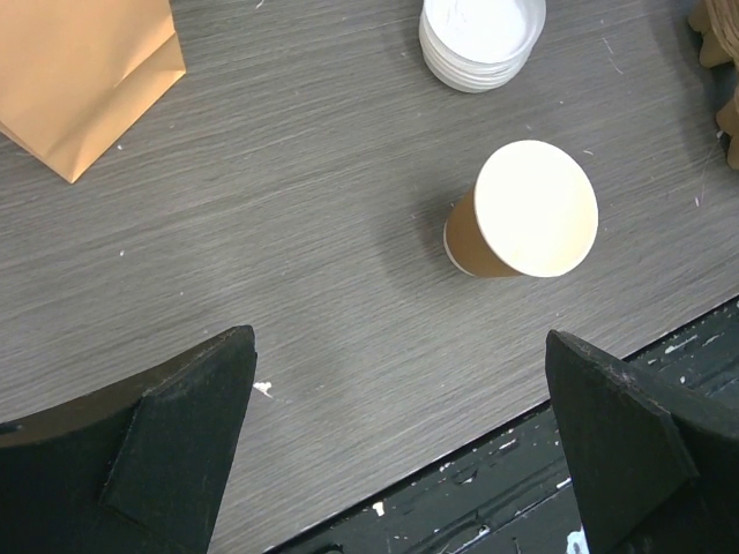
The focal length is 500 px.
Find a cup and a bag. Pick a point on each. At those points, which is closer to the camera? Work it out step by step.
Cup: pixel (521, 225), depth ≈ 30.5 cm
Bag: pixel (59, 66), depth ≈ 24.1 cm
Comparison: 24.1 < 30.5
Closer to the camera: bag
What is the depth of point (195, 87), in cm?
35.4
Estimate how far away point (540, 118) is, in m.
0.43
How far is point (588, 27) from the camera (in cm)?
46.5
